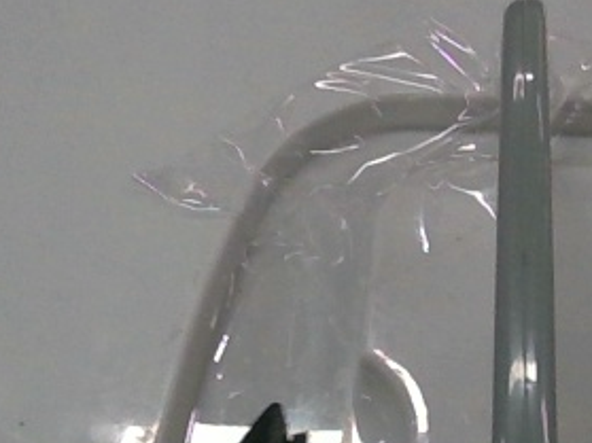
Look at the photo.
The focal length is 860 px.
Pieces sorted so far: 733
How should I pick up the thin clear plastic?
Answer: Pinch a raised fold gently
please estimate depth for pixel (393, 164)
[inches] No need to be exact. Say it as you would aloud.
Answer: Six inches
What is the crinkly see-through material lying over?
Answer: The curved grey rim
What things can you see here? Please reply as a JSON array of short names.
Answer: ["clear crinkled plastic film", "grey-green rod", "curved grey rim", "pale grey surface", "dark pointed tip"]
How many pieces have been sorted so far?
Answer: So far, 733 pieces have been sorted.
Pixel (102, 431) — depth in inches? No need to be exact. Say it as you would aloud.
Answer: Five inches
